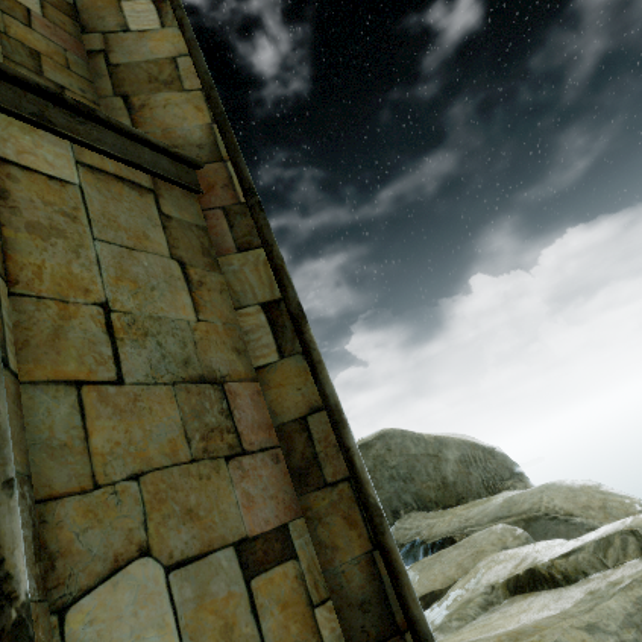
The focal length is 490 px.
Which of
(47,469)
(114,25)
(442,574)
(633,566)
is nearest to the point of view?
(47,469)

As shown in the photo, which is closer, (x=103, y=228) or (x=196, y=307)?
(x=103, y=228)

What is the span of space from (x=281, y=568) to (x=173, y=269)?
1778 mm

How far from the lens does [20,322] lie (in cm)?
209

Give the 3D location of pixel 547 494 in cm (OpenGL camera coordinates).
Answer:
(340, -258, -720)

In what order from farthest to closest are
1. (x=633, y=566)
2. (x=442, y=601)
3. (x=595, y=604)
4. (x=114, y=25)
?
(x=114, y=25) > (x=442, y=601) > (x=633, y=566) > (x=595, y=604)

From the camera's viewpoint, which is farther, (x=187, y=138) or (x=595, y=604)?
(x=187, y=138)

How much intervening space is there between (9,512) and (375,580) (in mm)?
1898

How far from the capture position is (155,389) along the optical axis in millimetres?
2452

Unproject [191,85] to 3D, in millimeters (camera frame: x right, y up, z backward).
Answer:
(-1082, 2005, -4111)

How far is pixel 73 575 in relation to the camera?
178 cm

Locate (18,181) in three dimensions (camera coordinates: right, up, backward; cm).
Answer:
(-148, 69, -245)

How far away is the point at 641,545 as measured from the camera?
263 cm

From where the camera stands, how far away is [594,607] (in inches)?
83.5

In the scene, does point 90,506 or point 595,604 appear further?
point 595,604

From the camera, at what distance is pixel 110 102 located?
392cm

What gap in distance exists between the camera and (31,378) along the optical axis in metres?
2.01

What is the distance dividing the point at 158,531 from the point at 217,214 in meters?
2.23

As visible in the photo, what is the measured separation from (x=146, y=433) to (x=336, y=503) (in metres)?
1.17

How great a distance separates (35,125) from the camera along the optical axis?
271 cm

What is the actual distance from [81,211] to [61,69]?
72.4 inches

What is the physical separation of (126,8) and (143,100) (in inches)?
47.3

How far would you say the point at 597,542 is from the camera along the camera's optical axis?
2.77 meters
